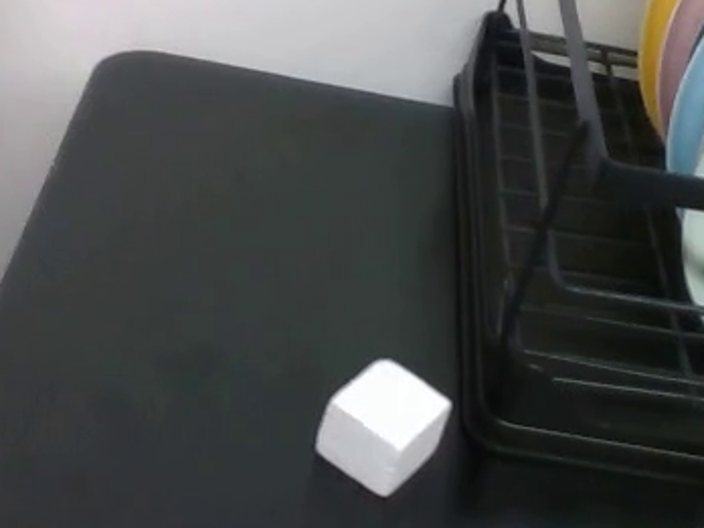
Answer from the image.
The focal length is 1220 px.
Tell me if the white cube located at <385, 419> would slide into a 21 millimetres opening without touching the sides.
no
Where along the depth axis is the rack, counting from the camera in millimetres?
roughly 483 millimetres
